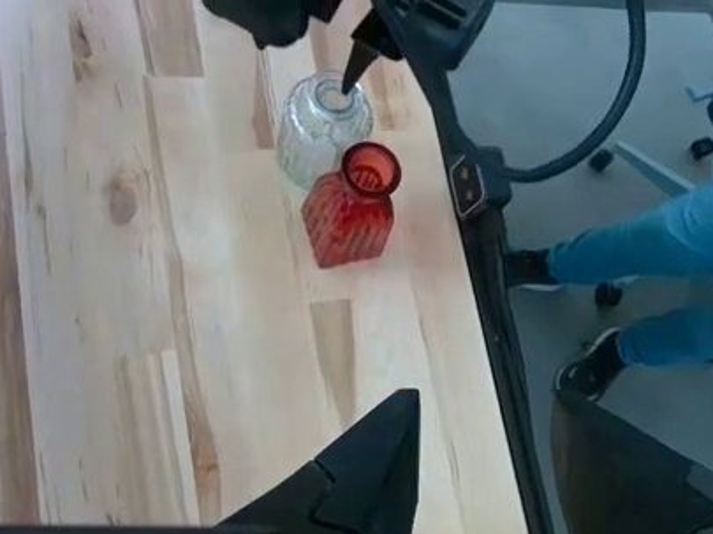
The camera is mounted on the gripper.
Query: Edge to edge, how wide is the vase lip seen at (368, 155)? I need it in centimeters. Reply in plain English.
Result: The vase lip seen at (368, 155) is roughly 3.5 cm across.
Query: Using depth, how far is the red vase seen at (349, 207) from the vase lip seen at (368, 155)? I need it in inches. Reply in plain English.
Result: The red vase seen at (349, 207) and the vase lip seen at (368, 155) sit about 1.5 in from each other.
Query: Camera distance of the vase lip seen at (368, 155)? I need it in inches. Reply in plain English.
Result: Seen from the camera, the vase lip seen at (368, 155) lies at a depth of 13.6 in.
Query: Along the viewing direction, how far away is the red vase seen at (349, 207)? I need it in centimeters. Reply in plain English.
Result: In this image, the depth of the red vase seen at (349, 207) is roughly 37.1 cm.
